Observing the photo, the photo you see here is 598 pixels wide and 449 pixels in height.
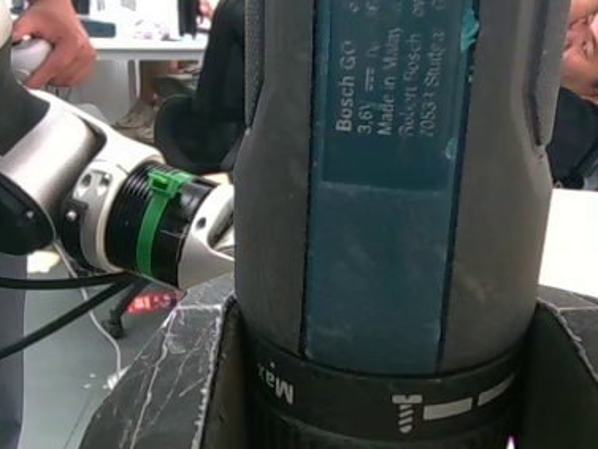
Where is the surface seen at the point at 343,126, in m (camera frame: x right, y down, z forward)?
(0.005, -0.010, 0.063)

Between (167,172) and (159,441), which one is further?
(167,172)

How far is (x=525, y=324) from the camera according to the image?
2.88 inches

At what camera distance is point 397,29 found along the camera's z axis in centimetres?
6.0

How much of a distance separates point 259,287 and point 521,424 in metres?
0.04

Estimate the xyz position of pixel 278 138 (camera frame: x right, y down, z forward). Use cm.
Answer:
(-0.2, -0.9, 6.6)

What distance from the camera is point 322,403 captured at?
2.80 inches

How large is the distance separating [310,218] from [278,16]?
0.02m

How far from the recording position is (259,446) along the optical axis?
3.27 inches

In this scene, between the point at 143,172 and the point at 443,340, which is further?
the point at 143,172

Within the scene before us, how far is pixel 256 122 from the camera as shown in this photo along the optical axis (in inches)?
2.68

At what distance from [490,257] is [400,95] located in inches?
0.78

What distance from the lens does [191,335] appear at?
73mm

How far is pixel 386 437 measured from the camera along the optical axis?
0.07m

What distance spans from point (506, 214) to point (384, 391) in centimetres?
2.4

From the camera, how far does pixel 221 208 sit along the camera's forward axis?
268mm

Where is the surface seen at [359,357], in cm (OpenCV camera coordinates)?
(0.7, 1.5, 6.8)

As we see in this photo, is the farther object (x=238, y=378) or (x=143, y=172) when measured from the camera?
(x=143, y=172)

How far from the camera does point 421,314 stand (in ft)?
0.22

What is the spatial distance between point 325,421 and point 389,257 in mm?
21

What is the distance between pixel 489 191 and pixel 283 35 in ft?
0.09
